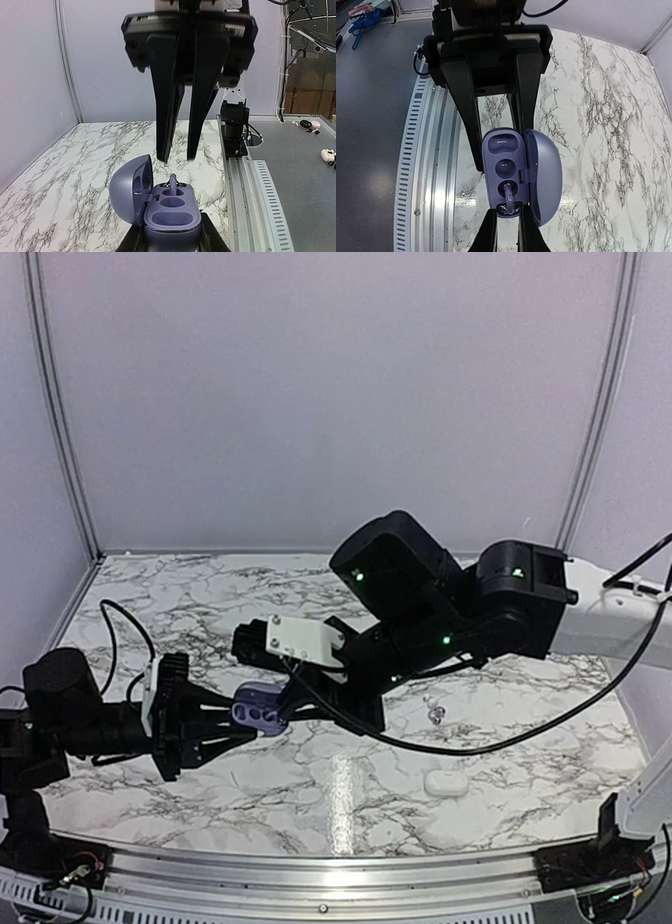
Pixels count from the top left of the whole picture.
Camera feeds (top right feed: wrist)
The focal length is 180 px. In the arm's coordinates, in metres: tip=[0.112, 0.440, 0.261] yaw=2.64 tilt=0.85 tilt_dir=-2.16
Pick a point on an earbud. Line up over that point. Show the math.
Earbud: at (508, 195)
Where the gripper would land: (498, 213)
Offset right in the image ≈ 0.005 m
Offset up in the image ≈ 0.013 m
Image right, in the arm's axes = (cos(yaw), sin(yaw)) = (cos(2.64), sin(2.64)) = (-0.877, 0.481)
Image up, in the arm's axes = (-sin(yaw), cos(yaw)) = (-0.481, -0.877)
Move = offset right × image right + offset up × image up = 0.005 × (-0.877, 0.481) + 0.013 × (-0.481, -0.877) = (-0.011, -0.009) m
Target = tip + move = (0.112, 0.440) + (-0.011, -0.009) = (0.101, 0.431) m
Length of the move = √((-0.011)² + (-0.009)²) = 0.014 m
Lined up to begin with (within 0.02 m)? 0.014 < 0.02, so yes
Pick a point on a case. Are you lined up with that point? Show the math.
Case: at (504, 152)
Where the gripper would land: (498, 213)
Offset right in the image ≈ 0.002 m
Offset up in the image ≈ 0.039 m
Image right, in the arm's axes = (cos(yaw), sin(yaw)) = (cos(2.64), sin(2.64)) = (-0.877, 0.481)
Image up, in the arm's axes = (-sin(yaw), cos(yaw)) = (-0.481, -0.877)
Move = offset right × image right + offset up × image up = 0.002 × (-0.877, 0.481) + 0.039 × (-0.481, -0.877) = (-0.021, -0.033) m
Target = tip + move = (0.112, 0.440) + (-0.021, -0.033) = (0.091, 0.407) m
Length of the move = √((-0.021)² + (-0.033)²) = 0.039 m
Lined up (within 0.02 m)? 0.039 ≥ 0.02, so no
